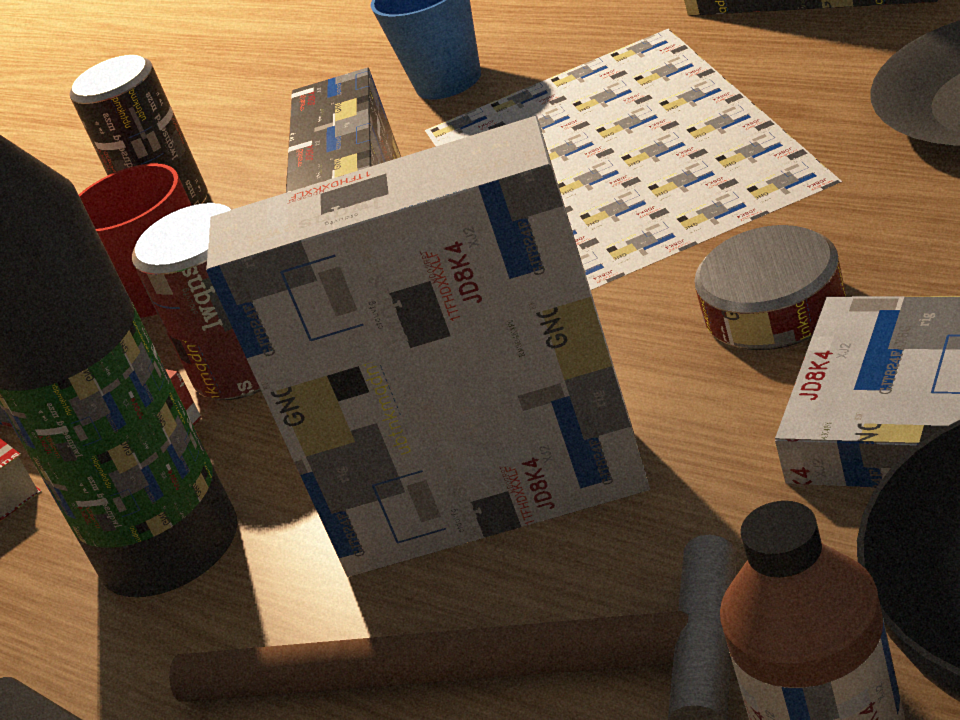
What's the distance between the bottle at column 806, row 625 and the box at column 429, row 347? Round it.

27 cm

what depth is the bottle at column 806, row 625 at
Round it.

68 cm

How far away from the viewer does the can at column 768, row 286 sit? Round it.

100 cm

